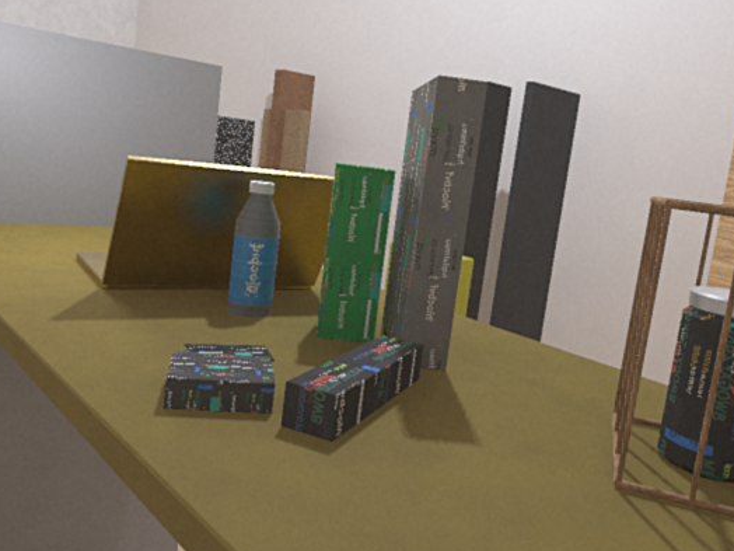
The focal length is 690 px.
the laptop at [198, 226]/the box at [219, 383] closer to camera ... the box
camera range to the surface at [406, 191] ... 83.3 centimeters
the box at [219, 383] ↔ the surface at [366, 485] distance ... 15.7 centimeters
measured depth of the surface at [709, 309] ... 54.4 centimeters
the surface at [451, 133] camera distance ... 70.8 centimeters
